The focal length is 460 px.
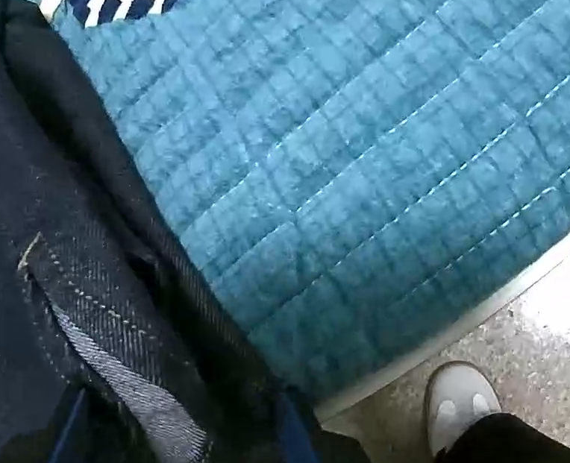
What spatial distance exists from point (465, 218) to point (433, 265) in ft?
0.06

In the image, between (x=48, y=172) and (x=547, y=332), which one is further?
(x=547, y=332)

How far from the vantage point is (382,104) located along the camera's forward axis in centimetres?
14.1

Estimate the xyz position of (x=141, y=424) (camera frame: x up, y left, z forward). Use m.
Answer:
(-0.054, 0.038, 0.115)

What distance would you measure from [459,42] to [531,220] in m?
0.06

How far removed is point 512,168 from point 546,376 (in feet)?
1.79

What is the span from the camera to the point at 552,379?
0.53 metres

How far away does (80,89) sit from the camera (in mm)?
186

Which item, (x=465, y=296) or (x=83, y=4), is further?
(x=83, y=4)

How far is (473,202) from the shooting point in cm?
13.1

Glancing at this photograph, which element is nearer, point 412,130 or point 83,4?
point 412,130

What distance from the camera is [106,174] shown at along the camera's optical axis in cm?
16.8

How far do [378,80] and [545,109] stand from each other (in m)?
0.06

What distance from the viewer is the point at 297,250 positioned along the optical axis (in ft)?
0.49

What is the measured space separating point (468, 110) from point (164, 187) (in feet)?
0.37

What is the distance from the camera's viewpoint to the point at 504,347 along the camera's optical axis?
1.844 feet

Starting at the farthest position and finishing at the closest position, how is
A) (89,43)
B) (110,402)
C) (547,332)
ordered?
(547,332) > (89,43) > (110,402)

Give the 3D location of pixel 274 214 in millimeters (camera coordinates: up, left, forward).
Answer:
(6, 3, 154)

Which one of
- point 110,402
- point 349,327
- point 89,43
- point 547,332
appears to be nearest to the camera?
point 110,402

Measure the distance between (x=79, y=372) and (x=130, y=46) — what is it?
0.15 metres

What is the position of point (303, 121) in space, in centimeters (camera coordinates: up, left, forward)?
(3.7, -0.7, 15.2)

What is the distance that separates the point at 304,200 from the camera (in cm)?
15.0

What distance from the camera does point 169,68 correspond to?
0.593ft
